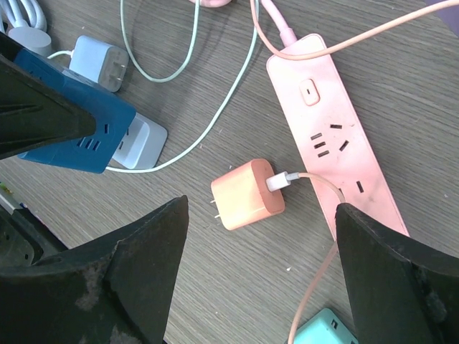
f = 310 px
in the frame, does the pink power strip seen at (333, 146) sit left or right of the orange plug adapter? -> right
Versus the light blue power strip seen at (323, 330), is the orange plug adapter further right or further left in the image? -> left
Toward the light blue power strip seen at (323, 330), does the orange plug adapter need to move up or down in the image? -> down
